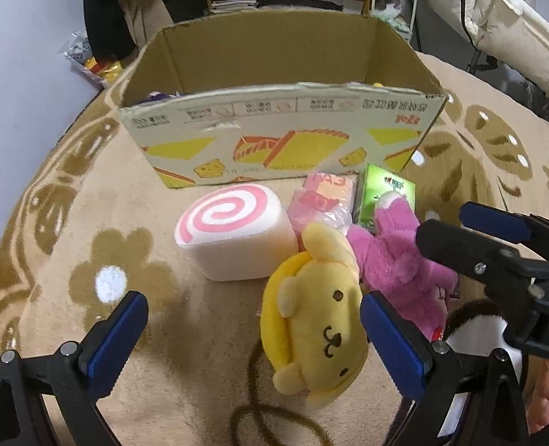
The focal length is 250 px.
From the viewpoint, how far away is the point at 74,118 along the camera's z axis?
2.881ft

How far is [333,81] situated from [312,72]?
0.032 meters

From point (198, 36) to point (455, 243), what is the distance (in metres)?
0.286

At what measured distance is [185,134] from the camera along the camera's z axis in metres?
0.167

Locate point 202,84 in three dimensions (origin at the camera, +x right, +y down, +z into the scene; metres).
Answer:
(-0.086, -0.172, 0.272)

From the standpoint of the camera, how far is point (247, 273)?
0.183m

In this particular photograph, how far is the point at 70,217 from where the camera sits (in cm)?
22.4

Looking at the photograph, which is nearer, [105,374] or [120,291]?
[105,374]

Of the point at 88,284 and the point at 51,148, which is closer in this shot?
the point at 88,284

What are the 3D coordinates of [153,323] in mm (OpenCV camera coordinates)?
(-96, 81, 177)

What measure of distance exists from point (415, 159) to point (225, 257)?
0.231 metres

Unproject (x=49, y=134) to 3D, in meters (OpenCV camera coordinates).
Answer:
(-1.002, -0.400, 0.757)

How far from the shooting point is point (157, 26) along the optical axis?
2.524 feet

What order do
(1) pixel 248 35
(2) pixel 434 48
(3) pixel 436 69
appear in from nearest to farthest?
(1) pixel 248 35, (3) pixel 436 69, (2) pixel 434 48

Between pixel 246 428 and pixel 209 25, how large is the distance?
36.6cm

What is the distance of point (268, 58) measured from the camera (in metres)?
0.250

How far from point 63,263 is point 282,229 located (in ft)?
0.760

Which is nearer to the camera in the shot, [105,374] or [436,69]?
[105,374]

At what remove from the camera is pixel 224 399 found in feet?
0.509

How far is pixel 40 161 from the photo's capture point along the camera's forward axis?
74.5cm

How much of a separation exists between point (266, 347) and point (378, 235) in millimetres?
100

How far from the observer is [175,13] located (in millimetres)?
770

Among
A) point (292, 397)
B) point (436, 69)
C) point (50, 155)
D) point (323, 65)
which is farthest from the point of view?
point (436, 69)
